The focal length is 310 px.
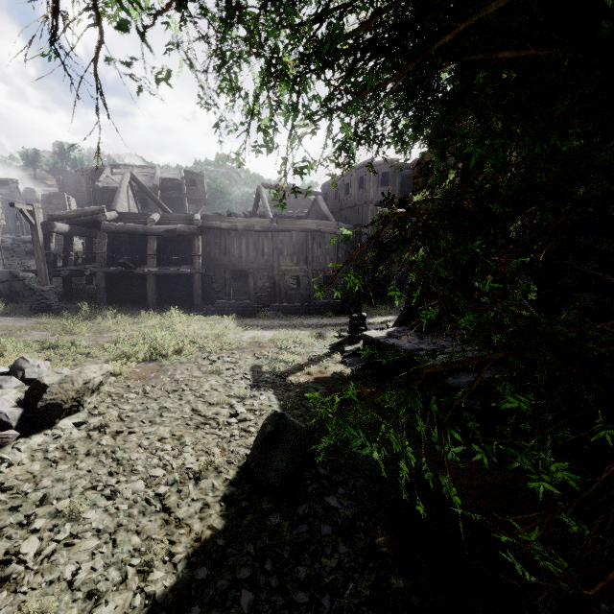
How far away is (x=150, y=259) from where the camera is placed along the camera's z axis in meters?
16.2

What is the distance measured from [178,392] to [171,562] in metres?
4.22

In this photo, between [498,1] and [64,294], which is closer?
[498,1]

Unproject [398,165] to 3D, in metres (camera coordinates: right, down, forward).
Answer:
(6.75, -10.42, 22.61)

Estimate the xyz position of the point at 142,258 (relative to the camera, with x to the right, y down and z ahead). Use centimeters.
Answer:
(-970, -286, 1809)

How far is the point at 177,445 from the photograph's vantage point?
215 inches

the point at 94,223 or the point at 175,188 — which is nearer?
the point at 94,223

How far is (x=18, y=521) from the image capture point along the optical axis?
152 inches

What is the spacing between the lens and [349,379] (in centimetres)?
877

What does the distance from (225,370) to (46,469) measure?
456 centimetres

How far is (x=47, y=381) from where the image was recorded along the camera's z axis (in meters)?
5.64

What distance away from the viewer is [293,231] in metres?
20.7

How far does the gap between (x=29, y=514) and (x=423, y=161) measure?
12.4 metres

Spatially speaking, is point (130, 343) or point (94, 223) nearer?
point (130, 343)

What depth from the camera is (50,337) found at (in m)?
10.0

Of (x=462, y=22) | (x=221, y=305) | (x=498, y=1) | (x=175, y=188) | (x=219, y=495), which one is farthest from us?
(x=175, y=188)

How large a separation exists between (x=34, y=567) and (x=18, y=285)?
18.7m

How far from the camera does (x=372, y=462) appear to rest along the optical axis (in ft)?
17.6

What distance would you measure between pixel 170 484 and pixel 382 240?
21.4 metres

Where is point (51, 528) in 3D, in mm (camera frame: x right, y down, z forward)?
(-3169, 2741, 3805)

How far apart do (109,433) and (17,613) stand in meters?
3.00

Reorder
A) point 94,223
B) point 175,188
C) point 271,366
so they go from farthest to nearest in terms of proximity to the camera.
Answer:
point 175,188 → point 94,223 → point 271,366

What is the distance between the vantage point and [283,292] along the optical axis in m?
21.0
